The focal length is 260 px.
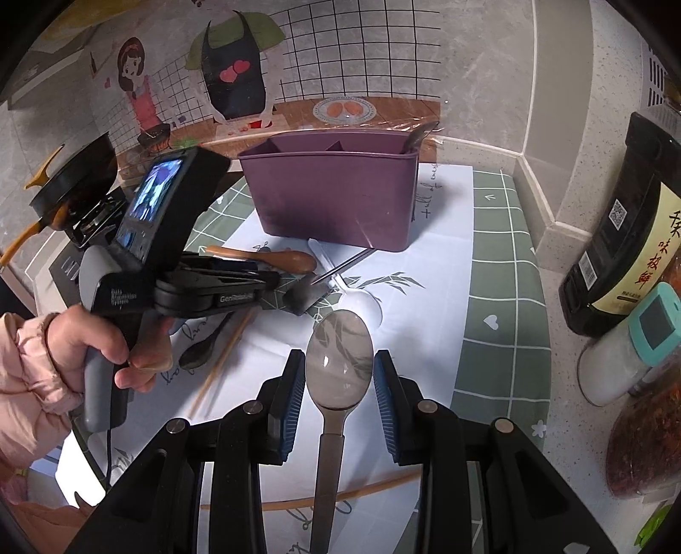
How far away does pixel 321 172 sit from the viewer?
0.739ft

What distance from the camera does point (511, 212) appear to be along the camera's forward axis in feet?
0.881

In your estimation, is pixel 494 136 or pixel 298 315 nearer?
pixel 298 315

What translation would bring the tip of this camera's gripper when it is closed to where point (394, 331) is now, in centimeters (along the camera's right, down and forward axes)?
(4.5, -0.1, 8.7)

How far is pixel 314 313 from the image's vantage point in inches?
9.38

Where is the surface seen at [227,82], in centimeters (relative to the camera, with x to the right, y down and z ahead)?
(-23.4, -43.2, 38.1)

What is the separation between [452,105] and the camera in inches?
12.10

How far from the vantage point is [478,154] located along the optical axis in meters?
0.342

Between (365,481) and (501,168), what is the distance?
1.494 feet

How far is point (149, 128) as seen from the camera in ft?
1.724

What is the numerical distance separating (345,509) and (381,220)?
0.246 metres

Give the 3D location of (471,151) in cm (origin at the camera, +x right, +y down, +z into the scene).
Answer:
(21.5, -22.5, 34.5)

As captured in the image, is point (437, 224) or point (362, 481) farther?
point (437, 224)

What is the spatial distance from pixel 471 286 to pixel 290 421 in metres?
0.216

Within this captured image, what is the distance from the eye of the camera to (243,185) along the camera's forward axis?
0.386 metres

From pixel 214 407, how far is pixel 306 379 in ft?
0.401

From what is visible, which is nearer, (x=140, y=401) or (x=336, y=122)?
(x=140, y=401)

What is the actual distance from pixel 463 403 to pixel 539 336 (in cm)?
9.3

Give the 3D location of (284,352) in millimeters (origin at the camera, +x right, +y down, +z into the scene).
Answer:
(-46, 53, 214)

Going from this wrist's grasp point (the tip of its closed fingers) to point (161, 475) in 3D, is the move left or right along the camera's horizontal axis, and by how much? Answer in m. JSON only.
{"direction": "left", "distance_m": 0.047}

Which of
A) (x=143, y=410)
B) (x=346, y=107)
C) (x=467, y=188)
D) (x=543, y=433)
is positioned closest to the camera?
(x=543, y=433)

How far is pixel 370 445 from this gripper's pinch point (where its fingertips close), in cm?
8.1

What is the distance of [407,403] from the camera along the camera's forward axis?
0.081 meters

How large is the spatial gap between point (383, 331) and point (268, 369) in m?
0.102

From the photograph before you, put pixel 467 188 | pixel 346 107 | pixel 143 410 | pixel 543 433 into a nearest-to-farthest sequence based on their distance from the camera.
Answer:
pixel 543 433, pixel 143 410, pixel 467 188, pixel 346 107

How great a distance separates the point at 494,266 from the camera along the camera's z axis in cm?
23.6

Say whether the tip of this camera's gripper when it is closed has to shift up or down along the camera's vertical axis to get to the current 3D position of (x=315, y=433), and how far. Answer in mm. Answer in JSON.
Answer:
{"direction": "down", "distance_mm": 68}
